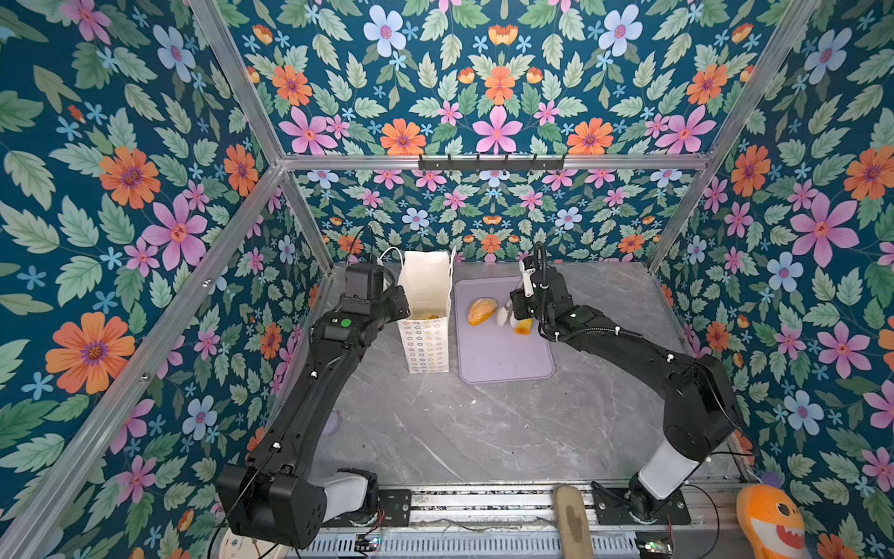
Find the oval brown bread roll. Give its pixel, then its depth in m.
(480, 310), 1.041 m
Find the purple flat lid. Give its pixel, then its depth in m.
(334, 423), 0.860 m
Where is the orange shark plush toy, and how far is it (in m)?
(772, 521), 0.668 m
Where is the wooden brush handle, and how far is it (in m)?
(575, 536), 0.691 m
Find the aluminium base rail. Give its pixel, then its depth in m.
(484, 522), 0.743 m
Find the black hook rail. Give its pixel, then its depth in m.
(449, 164), 0.937 m
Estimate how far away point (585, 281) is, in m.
1.19
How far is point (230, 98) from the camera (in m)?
0.79
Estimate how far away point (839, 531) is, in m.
0.65
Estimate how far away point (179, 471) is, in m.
0.65
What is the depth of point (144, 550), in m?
0.59
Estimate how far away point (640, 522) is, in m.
0.73
